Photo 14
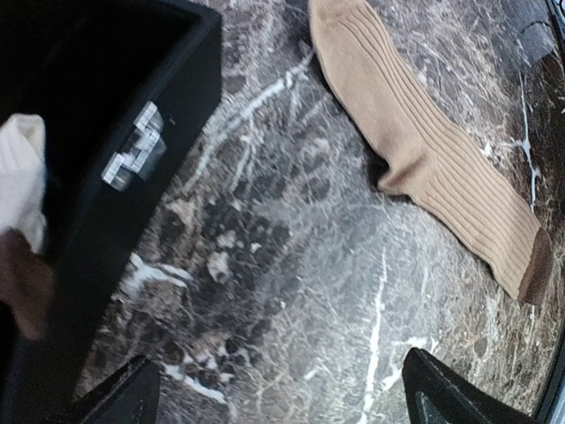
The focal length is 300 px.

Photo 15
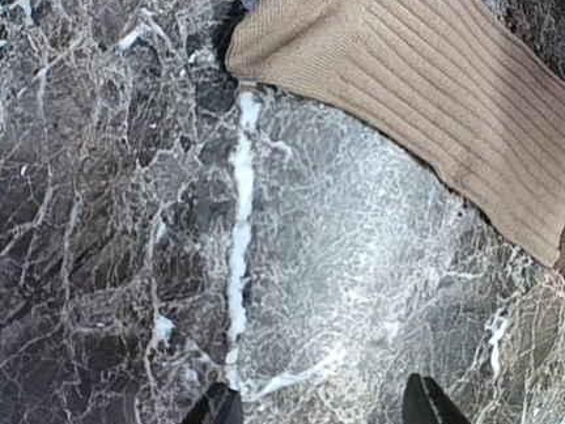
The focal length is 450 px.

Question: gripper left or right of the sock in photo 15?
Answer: left

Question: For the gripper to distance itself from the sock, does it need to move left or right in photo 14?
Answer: left

